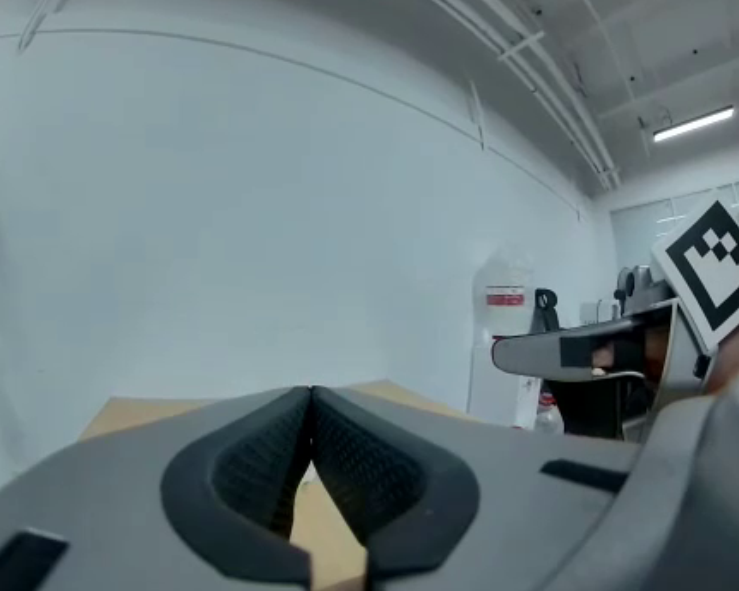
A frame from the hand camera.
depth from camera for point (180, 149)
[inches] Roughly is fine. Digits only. 27
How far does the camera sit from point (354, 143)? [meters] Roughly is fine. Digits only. 1.12
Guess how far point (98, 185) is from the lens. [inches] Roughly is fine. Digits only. 21
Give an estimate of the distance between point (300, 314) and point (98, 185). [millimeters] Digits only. 880
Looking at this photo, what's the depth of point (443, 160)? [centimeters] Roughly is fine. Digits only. 150
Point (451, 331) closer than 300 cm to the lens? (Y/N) Y
